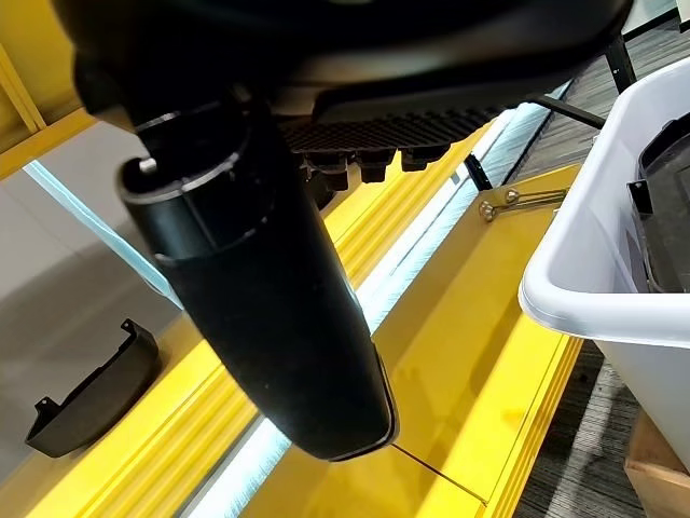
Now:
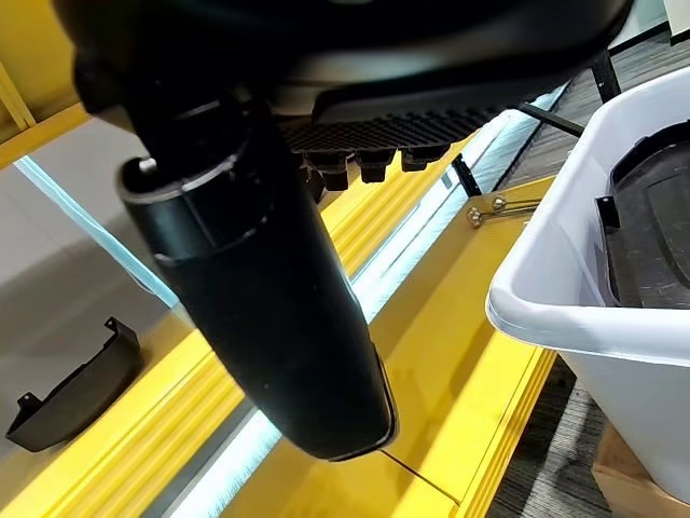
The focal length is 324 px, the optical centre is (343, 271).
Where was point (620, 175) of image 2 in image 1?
[649, 159]
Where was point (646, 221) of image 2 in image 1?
[680, 206]
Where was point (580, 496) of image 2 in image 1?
[607, 494]
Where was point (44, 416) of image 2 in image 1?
[63, 420]
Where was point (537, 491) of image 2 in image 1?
[562, 489]
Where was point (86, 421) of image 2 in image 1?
[107, 425]
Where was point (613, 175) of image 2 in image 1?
[642, 160]
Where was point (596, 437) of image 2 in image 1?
[622, 432]
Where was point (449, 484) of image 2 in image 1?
[473, 483]
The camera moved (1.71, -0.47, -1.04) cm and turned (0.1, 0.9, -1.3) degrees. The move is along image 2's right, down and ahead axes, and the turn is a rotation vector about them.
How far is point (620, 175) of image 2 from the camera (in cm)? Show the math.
Match in image 1: (649, 159)
Lens distortion: small
With the camera's turn undone = (649, 159) rotated by (-0.1, -0.9, 1.3) degrees = (642, 168)
Disparity in x = 642 - 620 = 22 px
Pixels from centre = 642 - 343 = 299 px
Depth = (focal length * move right - pixels from centre * move ahead) / disparity = (324 * 1.71 - 299 * (-1.04)) / 22 = (554.04 - (-310.96)) / 22 = 865 / 22 = 39.3 cm
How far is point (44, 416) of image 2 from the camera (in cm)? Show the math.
Match in image 1: (63, 420)
Lens distortion: small
With the camera's turn undone = (63, 420) rotated by (-0.1, -0.9, 1.3) degrees = (50, 416)
Disparity in x = 50 - 44 = 6 px, too small to triangulate
Depth by eye: about 30.5 cm
